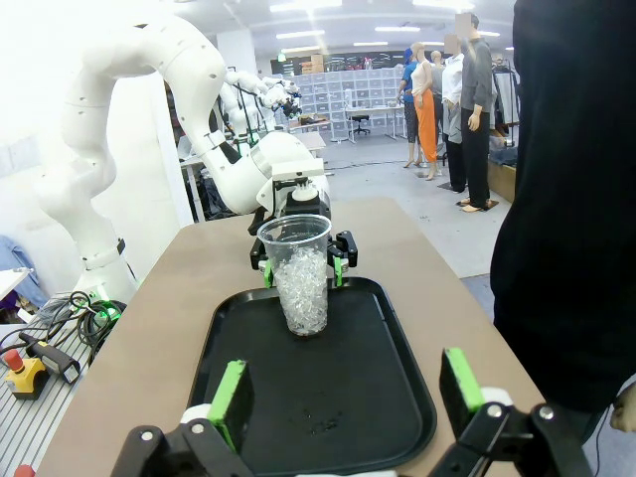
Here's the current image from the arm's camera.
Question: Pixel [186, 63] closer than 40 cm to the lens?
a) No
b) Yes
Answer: a

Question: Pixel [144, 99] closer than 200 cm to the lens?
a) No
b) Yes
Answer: b

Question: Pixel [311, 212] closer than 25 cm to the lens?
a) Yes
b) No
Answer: b

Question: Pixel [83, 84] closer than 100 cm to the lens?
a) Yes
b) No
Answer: a

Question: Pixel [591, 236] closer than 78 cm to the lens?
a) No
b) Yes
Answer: b

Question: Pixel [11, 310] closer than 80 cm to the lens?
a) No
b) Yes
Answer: a

